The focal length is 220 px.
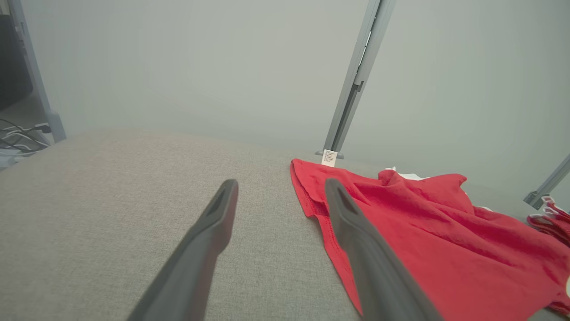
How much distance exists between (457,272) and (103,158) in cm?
51.2

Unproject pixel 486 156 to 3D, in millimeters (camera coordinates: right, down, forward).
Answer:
(800, -54, 832)

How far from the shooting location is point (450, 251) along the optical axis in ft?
0.857

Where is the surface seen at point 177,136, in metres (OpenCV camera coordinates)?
(-0.220, -0.069, 0.453)

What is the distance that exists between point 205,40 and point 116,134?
37.7cm

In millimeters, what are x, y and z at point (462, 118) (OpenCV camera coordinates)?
(636, -182, 755)

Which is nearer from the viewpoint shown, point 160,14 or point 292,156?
point 292,156

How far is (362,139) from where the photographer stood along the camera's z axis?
2.642 ft

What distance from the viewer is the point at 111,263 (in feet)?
0.653

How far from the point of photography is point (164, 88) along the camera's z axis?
0.687 m

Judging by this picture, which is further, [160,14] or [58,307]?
[160,14]

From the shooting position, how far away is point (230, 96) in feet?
2.312

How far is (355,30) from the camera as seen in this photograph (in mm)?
611

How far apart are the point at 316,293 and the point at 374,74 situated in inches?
26.95

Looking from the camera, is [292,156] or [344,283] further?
[292,156]

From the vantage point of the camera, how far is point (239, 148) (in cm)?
44.6

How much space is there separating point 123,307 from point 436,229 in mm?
356

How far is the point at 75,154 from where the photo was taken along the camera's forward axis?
333 mm

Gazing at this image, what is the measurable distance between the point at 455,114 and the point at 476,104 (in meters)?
0.073

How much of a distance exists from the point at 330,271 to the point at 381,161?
0.713m

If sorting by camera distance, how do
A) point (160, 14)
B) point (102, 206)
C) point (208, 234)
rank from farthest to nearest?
point (160, 14) > point (102, 206) > point (208, 234)

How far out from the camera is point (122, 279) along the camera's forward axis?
190mm

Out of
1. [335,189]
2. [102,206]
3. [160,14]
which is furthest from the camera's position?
[160,14]
